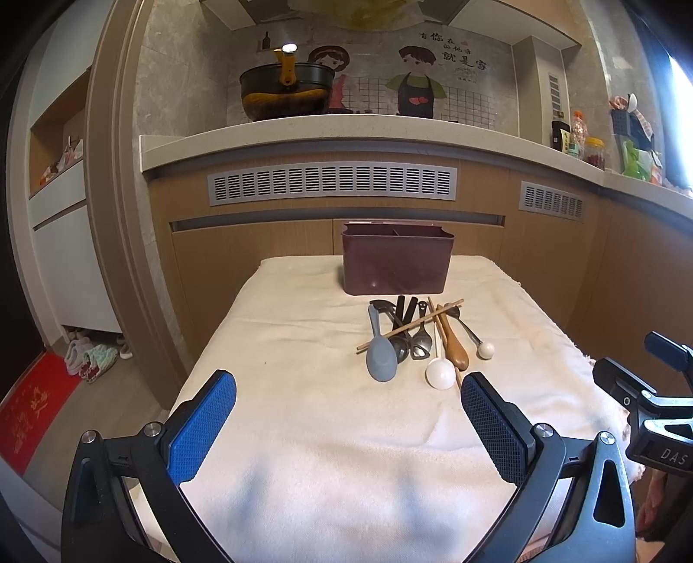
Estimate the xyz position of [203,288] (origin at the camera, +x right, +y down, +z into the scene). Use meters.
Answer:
(-0.400, -0.011, 0.665)

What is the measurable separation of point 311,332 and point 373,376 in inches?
4.47

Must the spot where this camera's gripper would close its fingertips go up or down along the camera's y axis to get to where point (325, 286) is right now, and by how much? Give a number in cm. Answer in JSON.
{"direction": "up", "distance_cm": 4.7}

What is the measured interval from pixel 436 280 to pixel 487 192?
31.5 cm

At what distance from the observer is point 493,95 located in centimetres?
84.6

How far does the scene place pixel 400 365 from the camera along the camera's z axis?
295mm

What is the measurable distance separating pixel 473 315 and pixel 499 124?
1.10m

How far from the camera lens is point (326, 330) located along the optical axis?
358 mm

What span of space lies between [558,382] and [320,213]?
21.96 inches

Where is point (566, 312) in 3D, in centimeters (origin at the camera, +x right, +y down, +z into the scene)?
(78.2, 7.2, 71.1)

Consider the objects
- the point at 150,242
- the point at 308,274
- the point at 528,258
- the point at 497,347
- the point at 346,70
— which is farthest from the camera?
the point at 346,70

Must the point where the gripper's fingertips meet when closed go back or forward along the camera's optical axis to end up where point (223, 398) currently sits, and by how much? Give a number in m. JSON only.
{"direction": "back", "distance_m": 0.035}

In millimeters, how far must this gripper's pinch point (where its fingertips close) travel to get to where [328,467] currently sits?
119

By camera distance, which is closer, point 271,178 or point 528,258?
point 271,178

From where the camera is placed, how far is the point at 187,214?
57.1 centimetres

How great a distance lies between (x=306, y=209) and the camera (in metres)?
0.58

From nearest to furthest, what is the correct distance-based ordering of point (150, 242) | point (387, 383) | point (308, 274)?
point (387, 383) → point (308, 274) → point (150, 242)

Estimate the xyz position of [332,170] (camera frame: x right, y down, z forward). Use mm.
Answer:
(-32, -267, 539)

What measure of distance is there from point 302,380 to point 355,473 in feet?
0.40

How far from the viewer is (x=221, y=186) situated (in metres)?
0.55

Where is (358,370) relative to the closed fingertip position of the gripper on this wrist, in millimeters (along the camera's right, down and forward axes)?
(13, 53, 159)

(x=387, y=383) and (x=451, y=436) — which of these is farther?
(x=387, y=383)

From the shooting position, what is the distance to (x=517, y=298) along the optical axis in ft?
1.35

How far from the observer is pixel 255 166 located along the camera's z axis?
53.0 centimetres

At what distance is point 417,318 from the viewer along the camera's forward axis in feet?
1.25

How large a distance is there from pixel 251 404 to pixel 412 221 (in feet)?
1.69

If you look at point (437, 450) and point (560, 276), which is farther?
point (560, 276)
